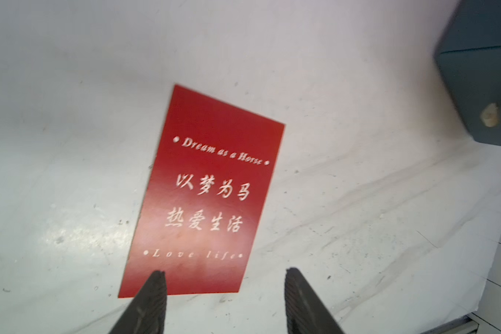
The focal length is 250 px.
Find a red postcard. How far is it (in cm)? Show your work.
Position in the image: (219, 144)
Edges: (179, 294), (230, 104)
Apparent size = sqrt((230 - 179)^2 + (294 - 104)^2) = 197 px
Real size ≈ 13.8 cm
Depth = focal length * real size / apparent size = 250 * 13.8 / 197 = 17.5 cm
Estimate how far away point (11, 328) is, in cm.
14.0
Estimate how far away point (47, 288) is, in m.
0.145
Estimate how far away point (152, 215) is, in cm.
16.6
